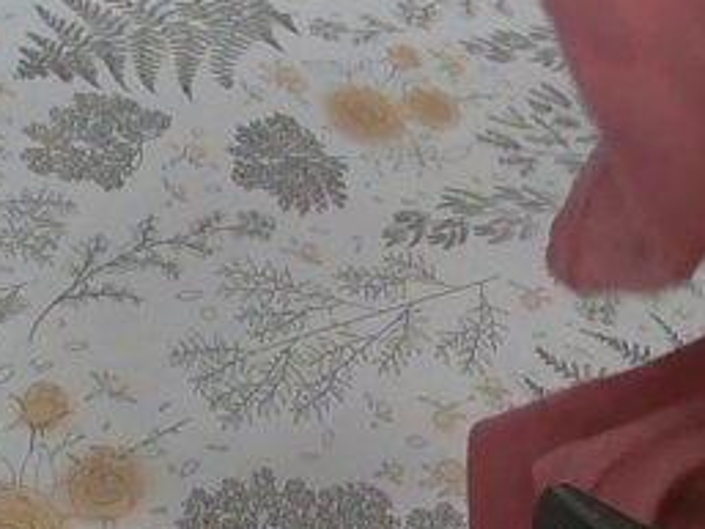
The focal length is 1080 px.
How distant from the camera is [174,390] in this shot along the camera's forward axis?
0.416 m

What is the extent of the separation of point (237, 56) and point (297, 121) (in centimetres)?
4.9

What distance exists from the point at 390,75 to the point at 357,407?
0.211 meters

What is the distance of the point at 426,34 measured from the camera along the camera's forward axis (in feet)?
2.012

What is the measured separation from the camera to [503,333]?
49.3cm

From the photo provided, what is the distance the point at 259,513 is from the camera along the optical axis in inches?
15.55

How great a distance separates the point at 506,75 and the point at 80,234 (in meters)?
0.272

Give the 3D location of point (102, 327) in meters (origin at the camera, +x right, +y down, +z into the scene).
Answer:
(-0.100, 0.025, 0.423)

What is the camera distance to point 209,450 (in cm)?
40.4

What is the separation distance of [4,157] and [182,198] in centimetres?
8.0

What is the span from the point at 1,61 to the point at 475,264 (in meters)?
0.240

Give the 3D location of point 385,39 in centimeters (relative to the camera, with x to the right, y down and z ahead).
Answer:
(1.6, -11.9, 60.0)

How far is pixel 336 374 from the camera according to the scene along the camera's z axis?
44.7cm

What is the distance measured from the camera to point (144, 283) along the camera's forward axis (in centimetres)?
44.4

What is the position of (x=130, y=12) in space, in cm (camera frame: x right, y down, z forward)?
(-11.3, -12.6, 54.6)

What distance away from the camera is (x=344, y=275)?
1.586ft

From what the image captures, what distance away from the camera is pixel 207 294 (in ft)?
1.480
